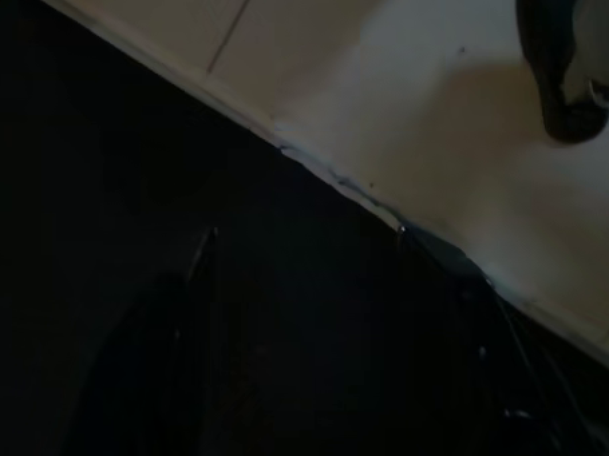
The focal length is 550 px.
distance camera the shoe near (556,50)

55.4 cm

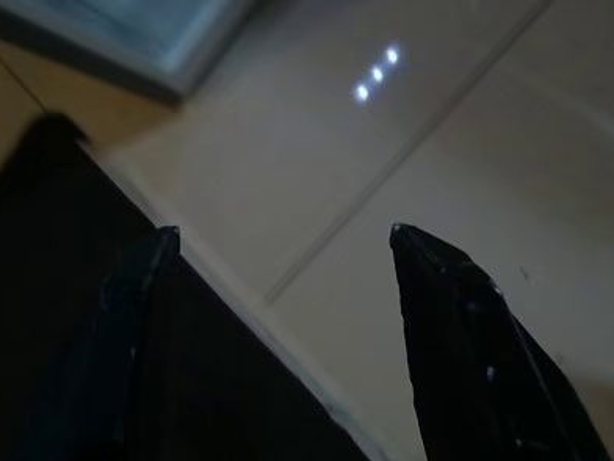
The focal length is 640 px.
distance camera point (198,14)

65.9 cm

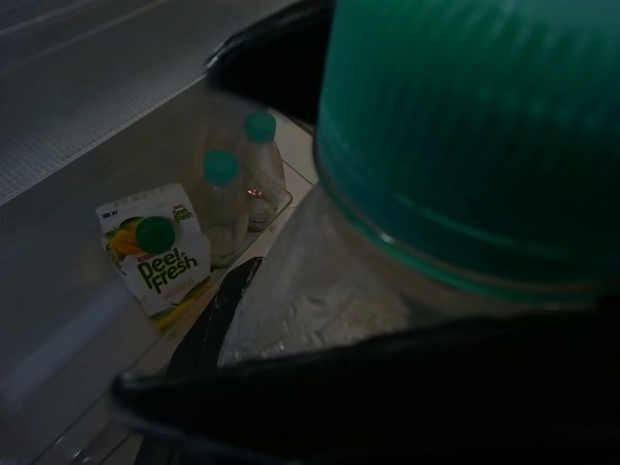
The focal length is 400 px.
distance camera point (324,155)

8.3 cm

